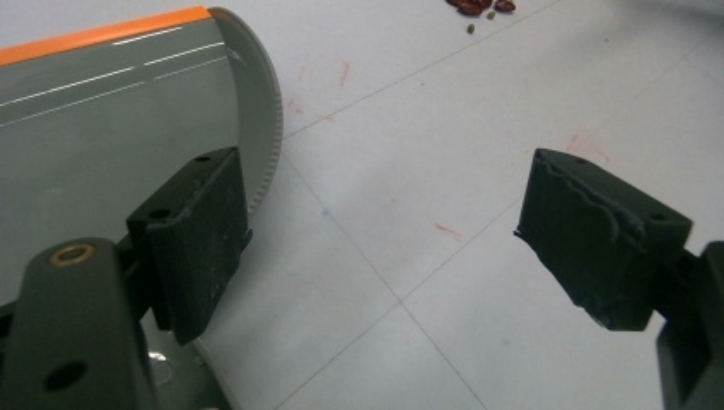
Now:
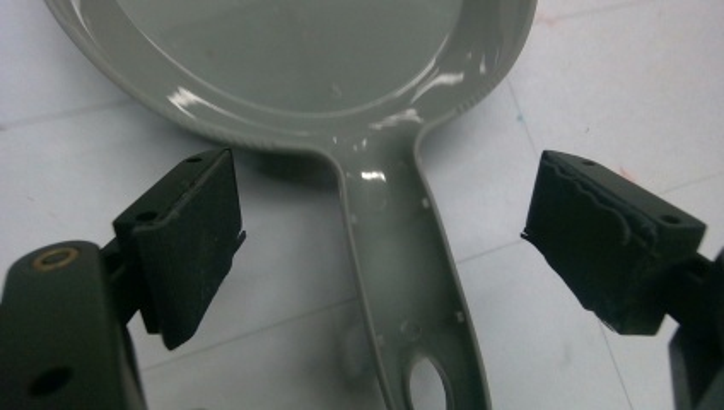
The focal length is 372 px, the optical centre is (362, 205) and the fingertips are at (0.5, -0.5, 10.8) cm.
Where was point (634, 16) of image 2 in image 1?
[401, 90]
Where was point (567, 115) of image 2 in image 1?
[371, 193]
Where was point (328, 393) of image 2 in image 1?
out of view
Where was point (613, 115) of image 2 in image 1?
[413, 178]
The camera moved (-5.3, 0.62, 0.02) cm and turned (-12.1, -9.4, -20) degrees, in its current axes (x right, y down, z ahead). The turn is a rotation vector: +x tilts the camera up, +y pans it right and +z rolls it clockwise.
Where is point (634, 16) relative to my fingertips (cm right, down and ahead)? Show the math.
Same point in image 1: (401, 90)
Lens distortion: small
Without the rotation = (401, 90) rotated by (12.1, 9.4, 20) degrees = (527, 26)
Parallax in x = 527 − 634 = -107 px
Pixels from centre = 527 − 362 = 165 px
Depth = (focal length × move right − pixels from centre × move ahead) ÷ parallax = (372 × (-5.3) − 165 × 0.02) ÷ (-107) = (-1971.6 − 3.3) ÷ (-107) = -1974.9 ÷ (-107) = 18.5 cm
Right of the camera ≈ 13.7 cm
Down from the camera ≈ -9.6 cm
From the fingertips = (right, down, depth) − fingertips = (13.7, -9.6, 18.5) − (0.5, -0.5, 10.8) = (13.2, -9.1, 7.7) cm
Between the fingers? no
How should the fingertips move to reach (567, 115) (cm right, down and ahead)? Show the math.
Same point in image 1: (371, 193)
Lens distortion: small
Without the rotation = (371, 193) rotated by (12.1, 9.4, 20) degrees = (451, 128)
Parallax in x = 451 − 567 = -116 px
Pixels from centre = 451 − 362 = 89 px
Depth = (focal length × move right − pixels from centre × move ahead) ÷ parallax = (372 × (-5.3) − 89 × 0.02) ÷ (-116) = (-1971.6 − 1.78) ÷ (-116) = -1973.38 ÷ (-116) = 17.0 cm
Right of the camera ≈ 9.5 cm
Down from the camera ≈ -4.2 cm
From the fingertips = (right, down, depth) − fingertips = (9.5, -4.2, 17.0) − (0.5, -0.5, 10.8) = (9.0, -3.7, 6.2) cm
Between the fingers? no
